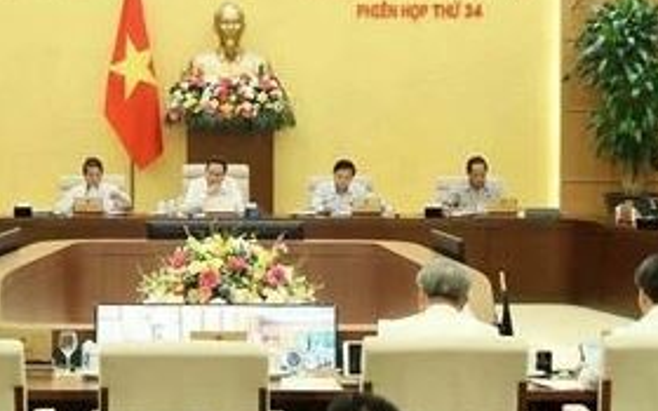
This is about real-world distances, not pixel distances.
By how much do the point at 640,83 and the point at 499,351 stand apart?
27.9 feet

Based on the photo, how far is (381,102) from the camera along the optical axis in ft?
48.2

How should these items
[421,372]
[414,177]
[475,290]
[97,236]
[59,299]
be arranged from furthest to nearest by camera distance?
1. [414,177]
2. [97,236]
3. [59,299]
4. [475,290]
5. [421,372]

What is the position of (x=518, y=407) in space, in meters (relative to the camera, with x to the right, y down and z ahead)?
(0.55, 0.58, 5.77)

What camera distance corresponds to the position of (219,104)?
14009mm

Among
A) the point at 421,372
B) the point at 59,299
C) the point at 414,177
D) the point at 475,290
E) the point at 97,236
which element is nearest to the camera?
the point at 421,372

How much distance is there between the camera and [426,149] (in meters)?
14.8

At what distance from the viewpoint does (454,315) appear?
6235 mm

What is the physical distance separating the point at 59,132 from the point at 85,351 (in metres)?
8.33

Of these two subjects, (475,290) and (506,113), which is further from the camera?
(506,113)

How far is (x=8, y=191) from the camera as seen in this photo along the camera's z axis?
48.0ft

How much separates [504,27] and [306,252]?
465cm

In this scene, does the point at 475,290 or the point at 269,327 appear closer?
the point at 269,327

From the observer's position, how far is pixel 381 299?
10.3m

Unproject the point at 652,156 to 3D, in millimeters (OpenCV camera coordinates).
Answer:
(2297, -352, 14197)

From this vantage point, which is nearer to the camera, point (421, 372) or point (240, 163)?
point (421, 372)

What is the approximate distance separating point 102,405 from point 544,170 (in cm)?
968

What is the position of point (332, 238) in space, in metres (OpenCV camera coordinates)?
(0.02, 0.21, 12.63)

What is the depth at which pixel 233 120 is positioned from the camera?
1407cm

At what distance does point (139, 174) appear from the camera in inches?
576

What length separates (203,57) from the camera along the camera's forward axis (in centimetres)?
1441

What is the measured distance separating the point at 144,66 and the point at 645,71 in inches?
142

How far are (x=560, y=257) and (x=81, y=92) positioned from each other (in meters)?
3.85
